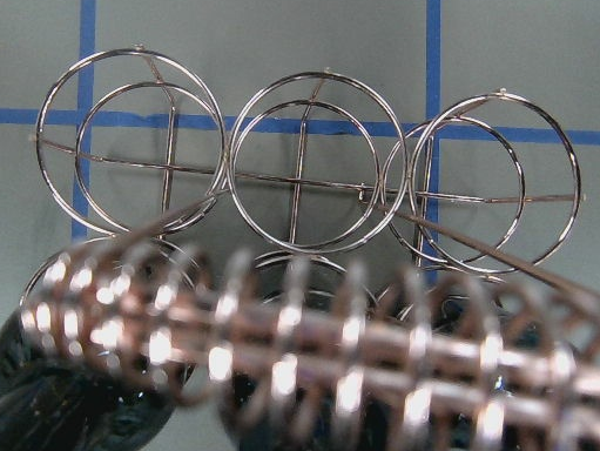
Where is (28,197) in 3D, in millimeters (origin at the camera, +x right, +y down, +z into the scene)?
(-180, -18, 355)

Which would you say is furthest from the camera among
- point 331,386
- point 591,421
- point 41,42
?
point 41,42

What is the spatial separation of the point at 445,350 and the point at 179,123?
0.275m

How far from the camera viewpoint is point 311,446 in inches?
4.82

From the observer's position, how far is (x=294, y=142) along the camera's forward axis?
14.45 inches

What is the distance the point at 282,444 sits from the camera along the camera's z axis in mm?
129

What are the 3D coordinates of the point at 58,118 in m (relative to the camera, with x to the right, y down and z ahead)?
(-0.161, -0.071, 0.356)

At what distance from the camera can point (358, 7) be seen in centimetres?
37.1

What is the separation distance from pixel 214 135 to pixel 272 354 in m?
0.259

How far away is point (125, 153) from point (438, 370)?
0.285 meters

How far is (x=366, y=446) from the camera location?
13.3cm

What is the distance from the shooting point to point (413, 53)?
37.4 cm

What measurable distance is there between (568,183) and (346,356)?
0.313m

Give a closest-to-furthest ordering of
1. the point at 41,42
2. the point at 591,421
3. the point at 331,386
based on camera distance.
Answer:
the point at 331,386, the point at 591,421, the point at 41,42

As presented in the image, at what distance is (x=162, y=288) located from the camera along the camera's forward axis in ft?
0.486

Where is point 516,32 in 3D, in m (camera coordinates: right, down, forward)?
(0.150, -0.134, 0.379)

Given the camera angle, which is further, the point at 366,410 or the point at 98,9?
the point at 98,9

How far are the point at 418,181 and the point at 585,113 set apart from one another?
129 mm

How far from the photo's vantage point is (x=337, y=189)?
36.9cm

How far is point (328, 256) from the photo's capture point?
0.367 metres

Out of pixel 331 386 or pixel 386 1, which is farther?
pixel 386 1

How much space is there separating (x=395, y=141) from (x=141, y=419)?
0.247m

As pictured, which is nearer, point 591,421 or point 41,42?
point 591,421
